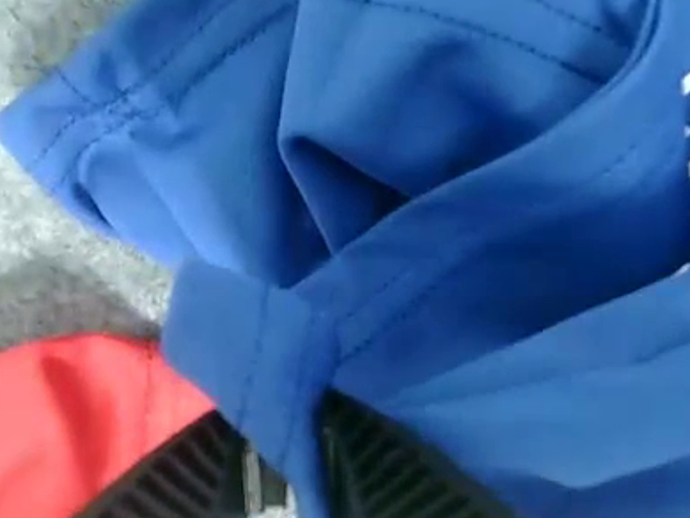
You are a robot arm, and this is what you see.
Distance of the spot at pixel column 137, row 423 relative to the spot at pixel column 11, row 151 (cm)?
6.4 centimeters
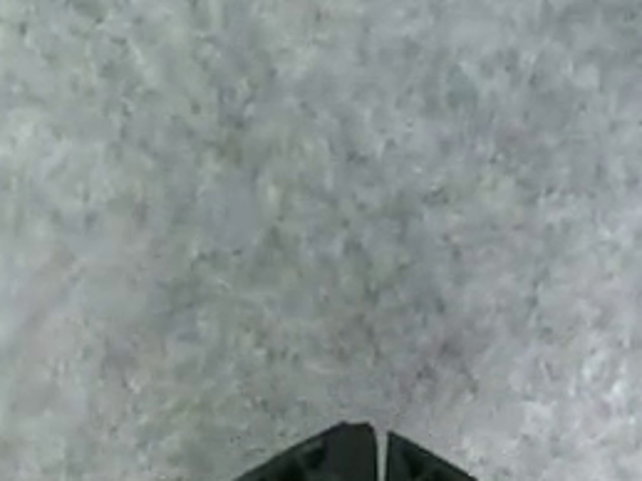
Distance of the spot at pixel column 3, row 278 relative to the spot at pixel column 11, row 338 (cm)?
1.2 centimeters
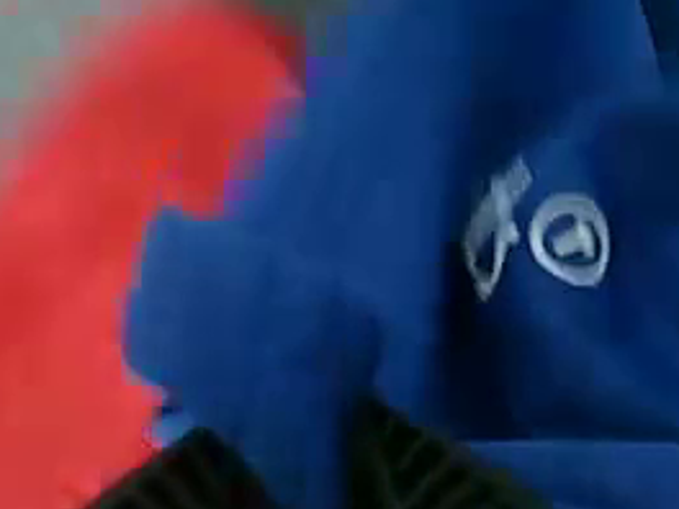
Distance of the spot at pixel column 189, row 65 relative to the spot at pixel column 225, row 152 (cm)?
2.5 centimeters
